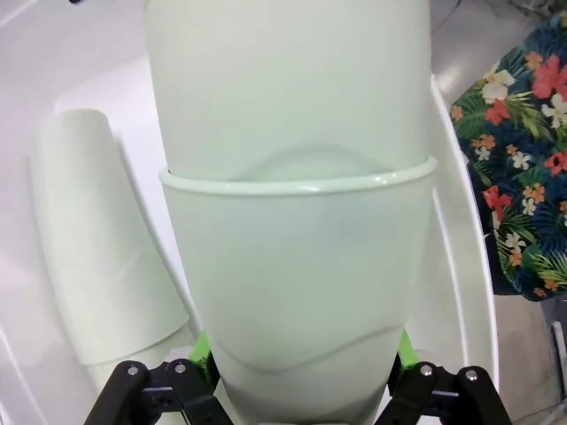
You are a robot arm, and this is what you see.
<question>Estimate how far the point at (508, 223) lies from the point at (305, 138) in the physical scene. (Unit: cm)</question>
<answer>roughly 55.3 cm</answer>
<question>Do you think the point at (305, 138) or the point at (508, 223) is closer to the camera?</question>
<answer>the point at (305, 138)</answer>
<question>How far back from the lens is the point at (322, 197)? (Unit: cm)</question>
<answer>roughly 5.3 cm</answer>
